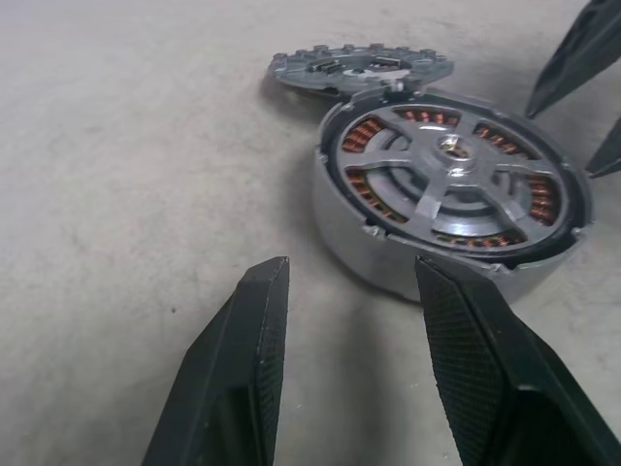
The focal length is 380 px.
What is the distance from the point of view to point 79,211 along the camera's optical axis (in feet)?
0.378

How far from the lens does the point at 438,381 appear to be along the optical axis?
9.0cm

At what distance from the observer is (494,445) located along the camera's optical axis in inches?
2.42

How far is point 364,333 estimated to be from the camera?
3.55 inches

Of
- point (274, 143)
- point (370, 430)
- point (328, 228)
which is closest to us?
point (370, 430)

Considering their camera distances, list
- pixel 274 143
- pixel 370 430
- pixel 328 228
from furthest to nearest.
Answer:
1. pixel 274 143
2. pixel 328 228
3. pixel 370 430

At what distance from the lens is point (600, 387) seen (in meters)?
0.081

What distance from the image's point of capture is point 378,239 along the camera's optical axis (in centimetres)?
8.3

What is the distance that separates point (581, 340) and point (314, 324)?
0.210 ft

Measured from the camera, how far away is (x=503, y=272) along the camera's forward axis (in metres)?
0.071

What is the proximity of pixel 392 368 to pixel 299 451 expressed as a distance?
0.025m

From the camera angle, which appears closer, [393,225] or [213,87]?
[393,225]

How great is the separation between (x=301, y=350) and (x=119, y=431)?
39 millimetres

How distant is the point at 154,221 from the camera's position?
11.5 centimetres

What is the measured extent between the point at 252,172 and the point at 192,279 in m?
0.046

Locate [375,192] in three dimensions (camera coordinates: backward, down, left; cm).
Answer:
(-9.8, -1.1, -1.6)

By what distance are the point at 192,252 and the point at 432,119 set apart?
3.68 inches

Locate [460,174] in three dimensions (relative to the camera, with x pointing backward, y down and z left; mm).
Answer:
(-105, -17, -41)

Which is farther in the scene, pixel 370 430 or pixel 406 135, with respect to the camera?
pixel 406 135

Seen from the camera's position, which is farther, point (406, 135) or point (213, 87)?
point (213, 87)

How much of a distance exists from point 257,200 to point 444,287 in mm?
64

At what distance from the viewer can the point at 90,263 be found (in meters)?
0.104

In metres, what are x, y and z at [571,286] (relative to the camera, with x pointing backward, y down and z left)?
(-0.107, 0.015, -0.073)
